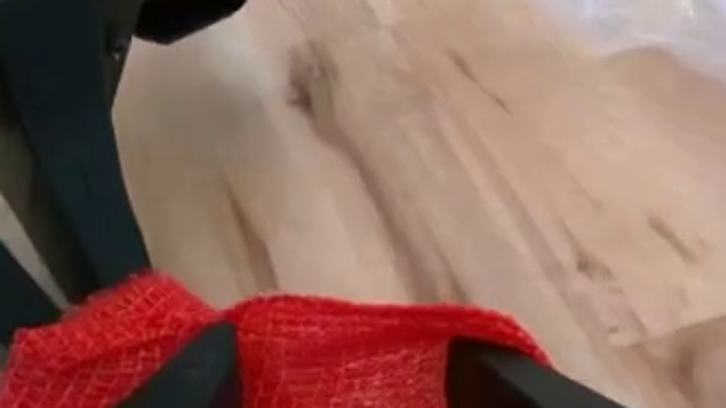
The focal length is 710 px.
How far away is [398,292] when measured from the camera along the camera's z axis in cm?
14.4

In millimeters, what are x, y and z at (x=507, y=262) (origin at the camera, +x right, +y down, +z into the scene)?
(29, 12, 150)

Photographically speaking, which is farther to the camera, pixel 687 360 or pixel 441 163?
pixel 441 163

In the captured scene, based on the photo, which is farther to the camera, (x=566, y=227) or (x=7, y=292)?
(x=566, y=227)

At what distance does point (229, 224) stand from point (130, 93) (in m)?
0.05

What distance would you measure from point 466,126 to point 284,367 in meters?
0.09

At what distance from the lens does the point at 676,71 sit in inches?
7.46

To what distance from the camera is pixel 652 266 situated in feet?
0.50

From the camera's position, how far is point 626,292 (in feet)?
0.48

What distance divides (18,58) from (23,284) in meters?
0.04

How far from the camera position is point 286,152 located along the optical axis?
16.4 centimetres

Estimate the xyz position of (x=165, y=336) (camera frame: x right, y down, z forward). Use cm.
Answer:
(-3.0, 2.0, 10.4)

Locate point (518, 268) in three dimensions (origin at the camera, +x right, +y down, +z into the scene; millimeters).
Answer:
(31, 13, 149)

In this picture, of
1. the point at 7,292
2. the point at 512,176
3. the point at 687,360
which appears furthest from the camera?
the point at 512,176

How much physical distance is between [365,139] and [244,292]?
49 mm

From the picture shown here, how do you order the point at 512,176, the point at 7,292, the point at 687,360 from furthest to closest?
the point at 512,176 > the point at 687,360 > the point at 7,292

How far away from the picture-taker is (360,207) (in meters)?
0.16

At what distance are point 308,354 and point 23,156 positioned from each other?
5.5 cm

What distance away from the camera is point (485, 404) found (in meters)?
0.09

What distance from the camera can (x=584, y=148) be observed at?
171 millimetres

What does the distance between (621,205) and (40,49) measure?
4.78 inches

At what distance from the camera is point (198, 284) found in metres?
0.14
